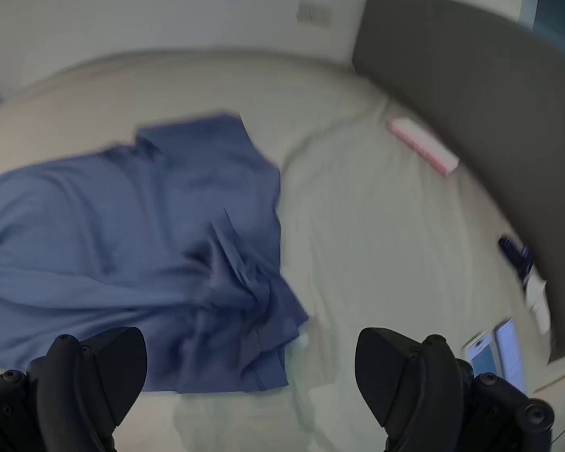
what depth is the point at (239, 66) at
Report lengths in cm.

65.3 cm

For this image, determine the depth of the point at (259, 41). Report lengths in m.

0.889 m

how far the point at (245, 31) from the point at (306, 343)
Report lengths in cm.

123.9 cm

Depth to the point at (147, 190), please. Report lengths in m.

0.255 m

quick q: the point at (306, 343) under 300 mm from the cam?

Yes

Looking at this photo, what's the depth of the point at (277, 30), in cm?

85.5 cm

